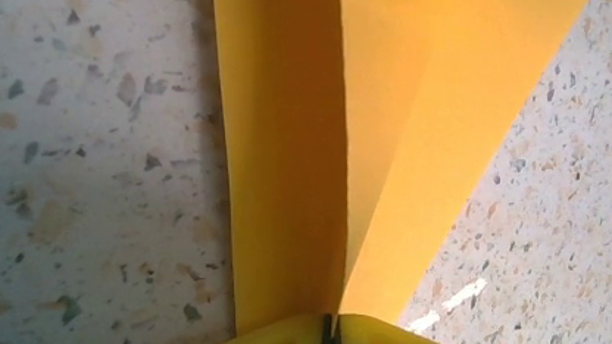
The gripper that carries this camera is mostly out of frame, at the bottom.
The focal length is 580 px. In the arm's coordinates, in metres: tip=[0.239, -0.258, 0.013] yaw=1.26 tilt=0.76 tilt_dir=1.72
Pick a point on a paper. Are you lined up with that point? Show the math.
Paper: pixel (380, 62)
Where the gripper would land, going straight down: (315, 331)
Error right in the picture ≈ 0.010 m
Error up in the picture ≈ 0.044 m
Picture right, in the arm's axes = (cos(yaw), sin(yaw)) = (cos(1.26), sin(1.26)) = (0.306, 0.952)
Picture up, in the arm's axes = (-sin(yaw), cos(yaw)) = (-0.952, 0.306)
Move = error right × picture right + error up × picture up = 0.010 × (0.306, 0.952) + 0.044 × (-0.952, 0.306) = (-0.039, 0.023) m
New position = tip + move = (0.239, -0.258) + (-0.039, 0.023) = (0.200, -0.235) m
Length of the move = √((-0.039)² + 0.023²) = 0.045 m
Lined up (within 0.02 m)? 0.045 ≥ 0.02, so no
